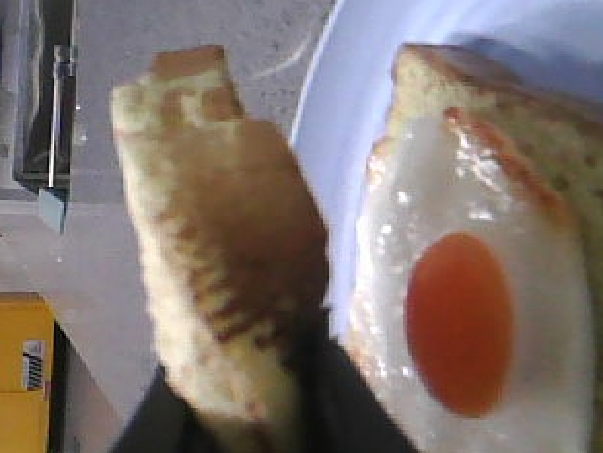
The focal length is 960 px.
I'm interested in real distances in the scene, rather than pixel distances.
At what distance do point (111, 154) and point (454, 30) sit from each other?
47.9 cm

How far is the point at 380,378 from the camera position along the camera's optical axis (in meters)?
0.245

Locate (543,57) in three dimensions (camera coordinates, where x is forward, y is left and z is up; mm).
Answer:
(245, -61, 43)

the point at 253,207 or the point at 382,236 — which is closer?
the point at 253,207

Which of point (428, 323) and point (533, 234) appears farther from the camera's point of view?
point (428, 323)

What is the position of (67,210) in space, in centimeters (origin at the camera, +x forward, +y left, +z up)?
(88.9, 22.0, 1.4)

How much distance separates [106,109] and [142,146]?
25.37 inches

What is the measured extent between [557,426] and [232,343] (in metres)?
0.108

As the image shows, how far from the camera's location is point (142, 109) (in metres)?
0.111

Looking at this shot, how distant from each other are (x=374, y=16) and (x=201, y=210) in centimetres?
19.4

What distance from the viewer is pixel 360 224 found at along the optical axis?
0.262 metres

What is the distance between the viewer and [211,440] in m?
0.095

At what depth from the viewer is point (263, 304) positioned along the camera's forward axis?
0.319ft

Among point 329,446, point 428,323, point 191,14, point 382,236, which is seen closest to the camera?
point 329,446

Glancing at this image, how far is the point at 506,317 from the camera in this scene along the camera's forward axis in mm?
198

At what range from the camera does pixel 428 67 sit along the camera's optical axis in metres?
0.250

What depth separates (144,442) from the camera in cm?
9.1

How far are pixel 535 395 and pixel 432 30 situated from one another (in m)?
0.120

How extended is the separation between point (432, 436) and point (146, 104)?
132 millimetres

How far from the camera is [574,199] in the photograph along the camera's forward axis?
0.192m

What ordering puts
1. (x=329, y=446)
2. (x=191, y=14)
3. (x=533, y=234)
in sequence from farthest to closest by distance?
(x=191, y=14), (x=533, y=234), (x=329, y=446)

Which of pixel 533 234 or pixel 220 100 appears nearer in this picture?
pixel 220 100

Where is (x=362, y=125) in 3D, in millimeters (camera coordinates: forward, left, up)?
(307, -20, 32)
